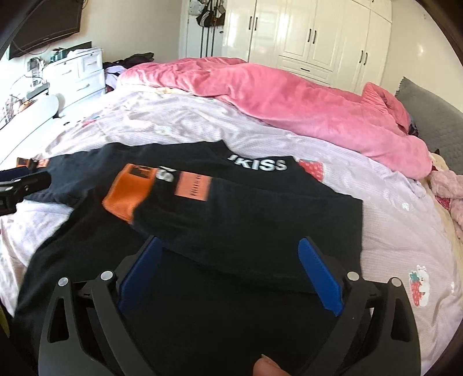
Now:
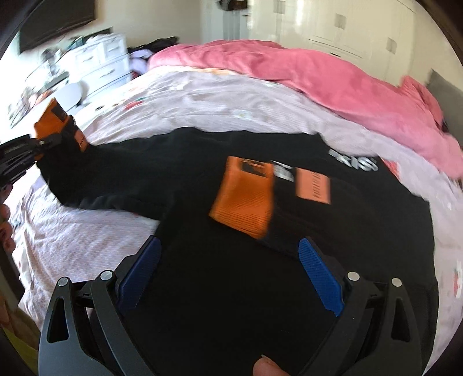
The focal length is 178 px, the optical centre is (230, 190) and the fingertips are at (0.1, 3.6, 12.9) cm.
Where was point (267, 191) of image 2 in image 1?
[145, 189]
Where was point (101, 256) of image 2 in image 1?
[43, 232]
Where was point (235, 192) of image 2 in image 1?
[120, 189]
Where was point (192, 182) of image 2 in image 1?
[101, 183]
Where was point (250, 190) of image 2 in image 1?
[131, 188]
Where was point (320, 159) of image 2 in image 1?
[217, 163]
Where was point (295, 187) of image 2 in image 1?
[175, 187]
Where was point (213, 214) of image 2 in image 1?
[103, 204]
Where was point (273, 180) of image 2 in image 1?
[153, 181]
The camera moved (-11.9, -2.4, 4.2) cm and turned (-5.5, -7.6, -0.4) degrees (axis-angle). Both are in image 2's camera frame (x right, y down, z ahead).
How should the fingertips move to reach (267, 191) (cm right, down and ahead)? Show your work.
In image 1: (145, 189)
Lens distortion: too large to triangulate
Depth ≈ 18.1 cm
Right of the camera ≈ 3.9 cm
Down from the camera ≈ 0.2 cm
Offset = (right, down, depth) − fingertips = (3.9, 0.2, 18.1) − (0.1, 3.6, 12.9) = (3.8, -3.4, 5.2) cm
If I closed now, would that point be between the fingertips? no
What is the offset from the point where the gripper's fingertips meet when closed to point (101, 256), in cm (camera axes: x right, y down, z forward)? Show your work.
In image 1: (43, 232)
Lens distortion: too large to triangulate
Depth ≈ 13.9 cm
Right of the camera ≈ -13.4 cm
Down from the camera ≈ 6.9 cm
Offset = (right, down, depth) − fingertips = (-13.4, 6.9, 13.9) − (0.1, 3.6, 12.9) = (-13.5, 3.3, 1.0) cm
If I closed now, would that point be between the fingertips? no
